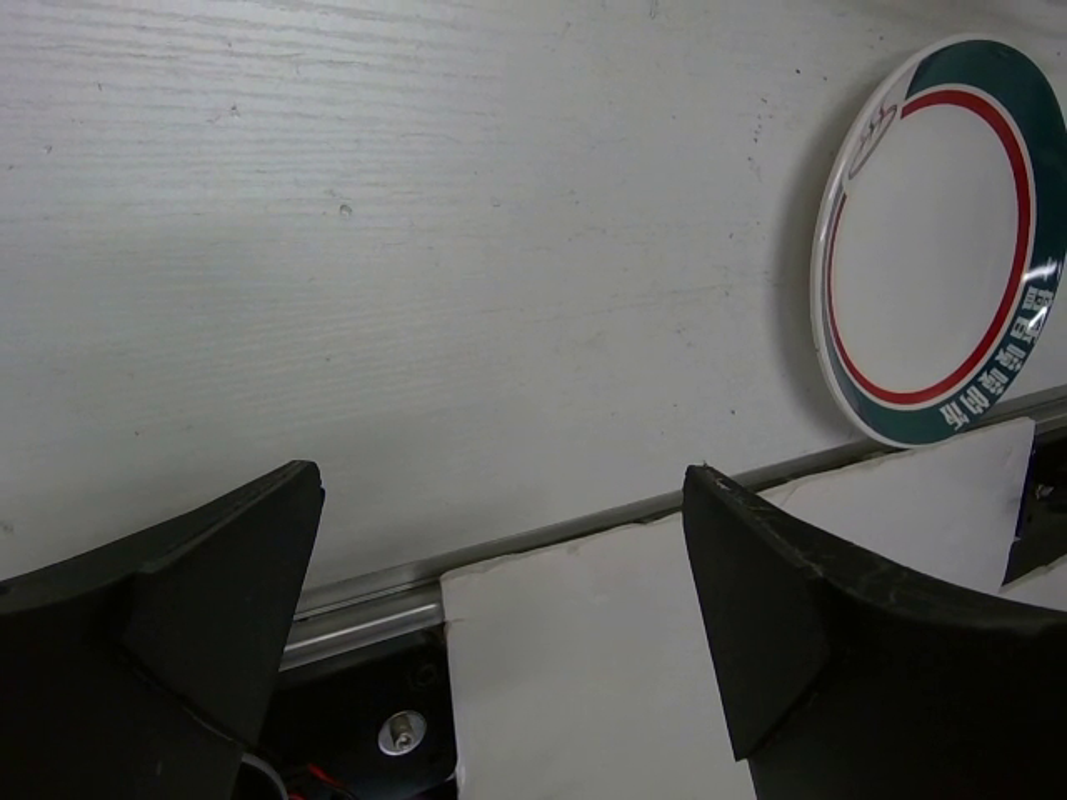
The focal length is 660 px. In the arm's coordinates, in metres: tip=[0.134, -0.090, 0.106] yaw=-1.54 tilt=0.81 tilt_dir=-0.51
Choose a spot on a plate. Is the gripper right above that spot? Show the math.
Plate: at (939, 250)
Where the gripper would land: (381, 402)
Error right in the image ~ 0.304 m
Error up in the image ~ 0.054 m
Image right, in the arm's axes = (cos(yaw), sin(yaw)) = (cos(-1.54), sin(-1.54)) = (0.031, -1.000)
Image up, in the arm's axes = (-sin(yaw), cos(yaw)) = (1.000, 0.031)
Move = error right * image right + error up * image up = 0.304 * (0.031, -1.000) + 0.054 * (1.000, 0.031) = (0.063, -0.302) m
Goal = tip + move = (0.134, -0.090) + (0.063, -0.302) = (0.197, -0.392) m
Length of the move = sqrt(0.063**2 + (-0.302)**2) = 0.309 m
Lined up (within 0.02 m)? 0.309 >= 0.02, so no
